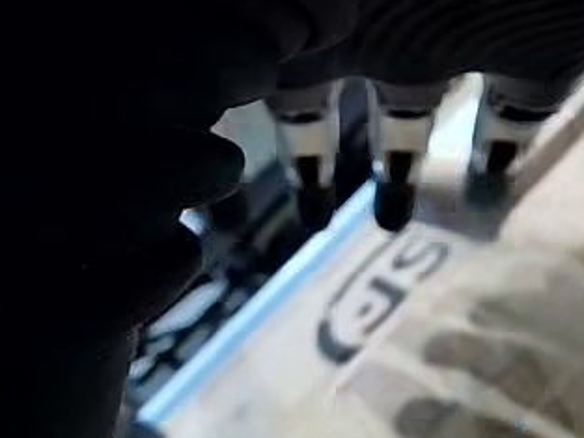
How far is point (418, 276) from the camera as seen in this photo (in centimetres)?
23.0

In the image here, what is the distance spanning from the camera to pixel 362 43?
0.079m

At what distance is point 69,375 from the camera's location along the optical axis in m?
0.058

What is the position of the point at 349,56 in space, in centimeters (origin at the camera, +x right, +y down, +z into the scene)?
(0.8, -2.3, 8.4)

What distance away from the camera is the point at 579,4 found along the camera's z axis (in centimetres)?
6.9

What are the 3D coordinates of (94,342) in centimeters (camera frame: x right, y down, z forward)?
(-2.0, 1.2, 5.7)

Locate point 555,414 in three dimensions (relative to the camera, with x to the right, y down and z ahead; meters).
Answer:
(0.061, 0.045, 0.124)

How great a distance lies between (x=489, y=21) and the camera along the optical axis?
7.2 centimetres

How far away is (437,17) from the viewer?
0.236 ft

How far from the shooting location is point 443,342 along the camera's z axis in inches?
7.11

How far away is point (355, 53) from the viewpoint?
0.082 m

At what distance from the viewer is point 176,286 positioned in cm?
6.3
